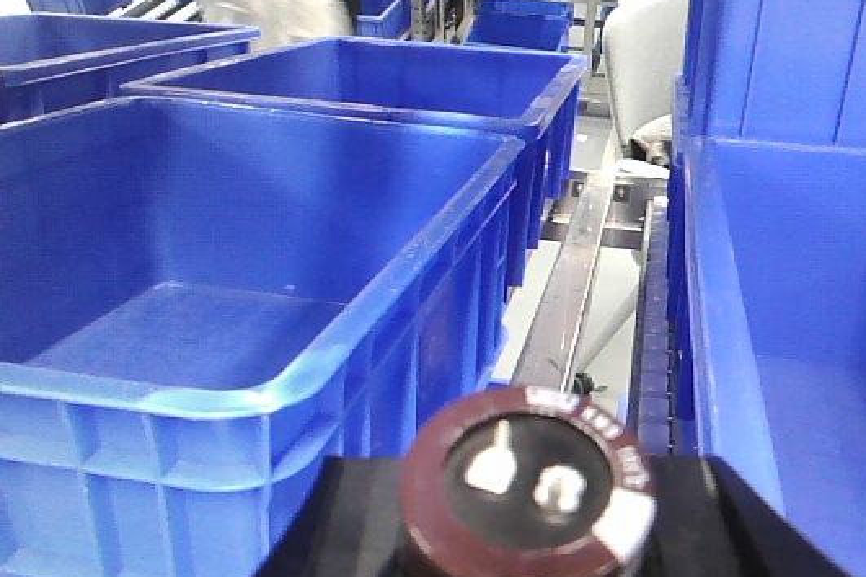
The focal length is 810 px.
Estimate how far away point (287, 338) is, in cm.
62.2
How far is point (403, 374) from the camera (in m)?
0.363
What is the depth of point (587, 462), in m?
0.091
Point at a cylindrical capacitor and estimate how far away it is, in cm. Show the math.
Position in the image: (530, 509)
Opposite edges: (405, 550), (640, 550)
Span in pixels = 640 - 405 = 235 px
Real span ≈ 2.4 cm
Distance from the camera = focal length × real span / span in pixels = 810 × 2.4 / 235 = 8.3 cm
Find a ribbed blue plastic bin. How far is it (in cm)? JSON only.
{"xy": [219, 323], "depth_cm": 63.3}
